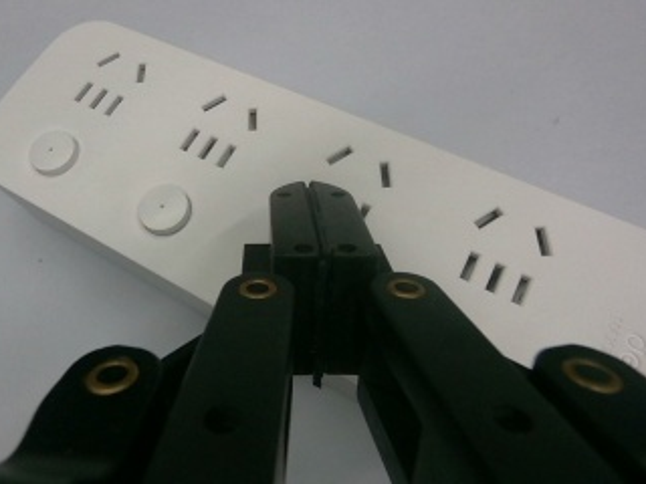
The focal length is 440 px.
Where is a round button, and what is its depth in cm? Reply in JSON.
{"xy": [164, 204], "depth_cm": 12.0}
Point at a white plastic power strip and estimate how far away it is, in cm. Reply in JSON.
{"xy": [138, 138], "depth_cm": 13.1}
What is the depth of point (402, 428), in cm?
6.9
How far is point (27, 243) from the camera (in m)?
0.16
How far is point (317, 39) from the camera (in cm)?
17.8
